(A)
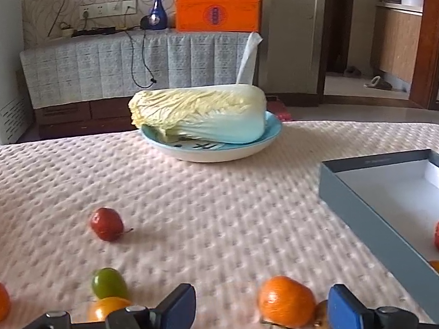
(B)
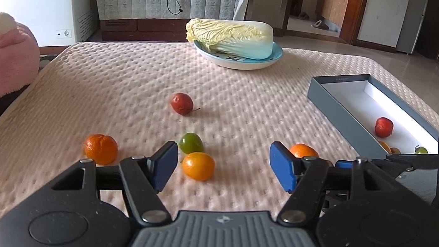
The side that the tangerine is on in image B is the left.
